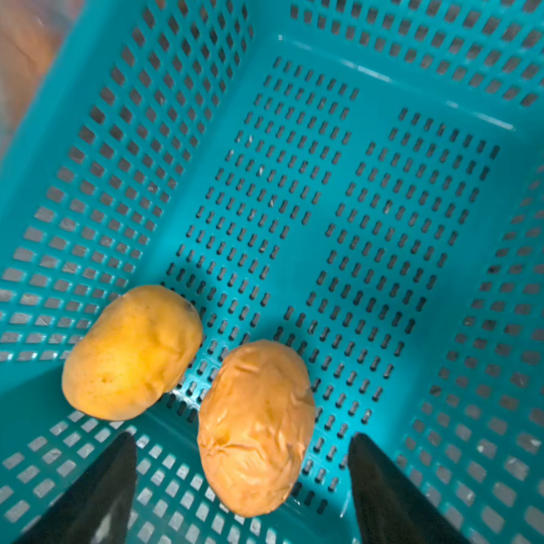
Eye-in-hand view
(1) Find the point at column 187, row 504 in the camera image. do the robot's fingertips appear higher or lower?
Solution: The robot's fingertips are higher in the camera image.
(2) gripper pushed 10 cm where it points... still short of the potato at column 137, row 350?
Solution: No.
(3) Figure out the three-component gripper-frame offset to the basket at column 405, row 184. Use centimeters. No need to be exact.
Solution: I'd say 11 cm right, 5 cm up and 15 cm forward.
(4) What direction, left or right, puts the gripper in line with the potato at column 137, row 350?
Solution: Left, judging by the image.
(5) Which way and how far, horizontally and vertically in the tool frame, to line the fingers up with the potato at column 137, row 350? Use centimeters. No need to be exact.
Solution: In gripper coordinates, pointing the fingers straight at the potato at column 137, row 350 calls for a shift of 6 cm left and 2 cm down.
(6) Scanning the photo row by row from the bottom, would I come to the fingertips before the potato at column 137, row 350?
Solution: Yes.
